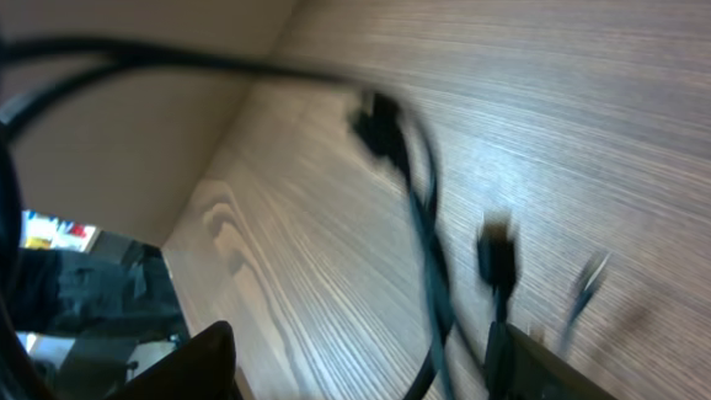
<question>Figure out whether point <255, 156> or point <589, 367> is nearer the camera.</question>
<answer>Point <589, 367></answer>
<question>Camera-to-point <239, 155> range?</question>
<answer>32.1 inches</answer>
<question>camera to point <529, 259> distance pls</question>
<answer>13.7 inches</answer>
